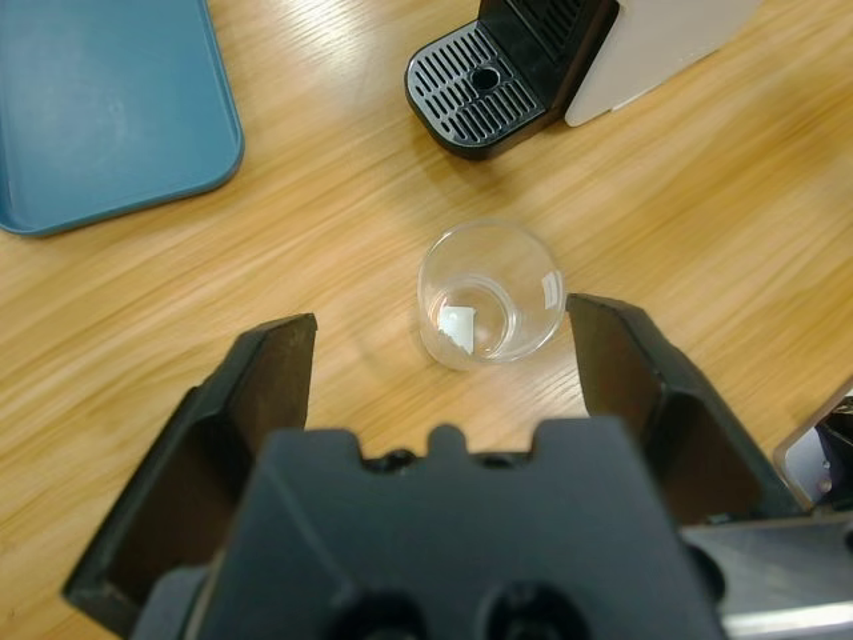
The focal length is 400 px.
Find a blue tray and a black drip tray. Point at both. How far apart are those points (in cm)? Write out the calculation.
Blue tray: pixel (120, 123), depth: about 26.5 cm
Black drip tray: pixel (467, 90), depth: about 26.7 cm
Gap in the image plane: about 23.7 cm
Depth gap = 26.7 - 26.5 = 0.2 cm
Distance = sqrt(gap in the image plane^2 + depth gap^2) = sqrt(23.7^2 + 0.2^2) = 23.7 cm
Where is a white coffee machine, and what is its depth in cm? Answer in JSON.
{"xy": [535, 63], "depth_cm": 25.3}
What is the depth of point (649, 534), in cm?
4.4
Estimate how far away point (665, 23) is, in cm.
22.5
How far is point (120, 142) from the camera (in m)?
0.263
